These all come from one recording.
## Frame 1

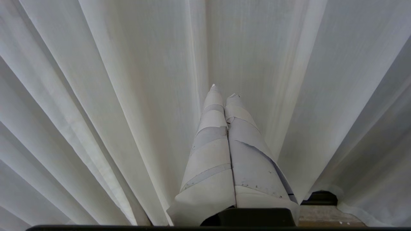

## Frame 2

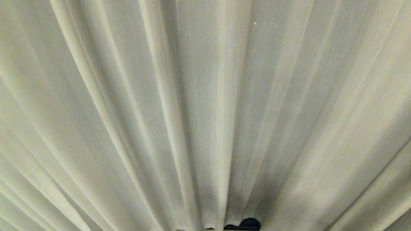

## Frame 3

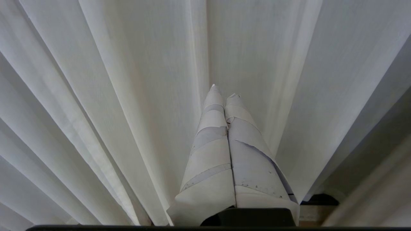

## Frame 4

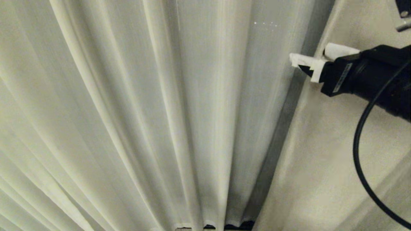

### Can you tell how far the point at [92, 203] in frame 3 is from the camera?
0.771m.

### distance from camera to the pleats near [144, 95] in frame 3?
0.470m.

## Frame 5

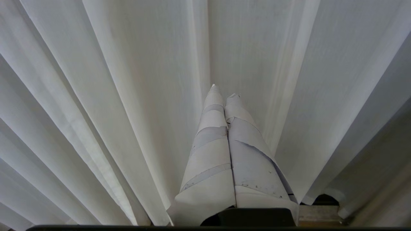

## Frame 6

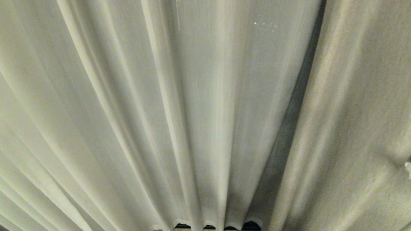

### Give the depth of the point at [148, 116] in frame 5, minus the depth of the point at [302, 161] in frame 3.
-0.157m.

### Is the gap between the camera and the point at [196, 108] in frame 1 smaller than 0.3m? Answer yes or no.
No.

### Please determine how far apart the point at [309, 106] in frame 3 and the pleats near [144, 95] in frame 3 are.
0.398m.

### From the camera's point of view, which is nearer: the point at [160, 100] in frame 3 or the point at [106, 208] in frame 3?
The point at [160, 100] in frame 3.

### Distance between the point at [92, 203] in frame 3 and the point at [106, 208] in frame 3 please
0.072m.

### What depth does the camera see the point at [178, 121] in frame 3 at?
0.550m.

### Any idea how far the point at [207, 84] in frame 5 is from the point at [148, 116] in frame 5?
0.167m.

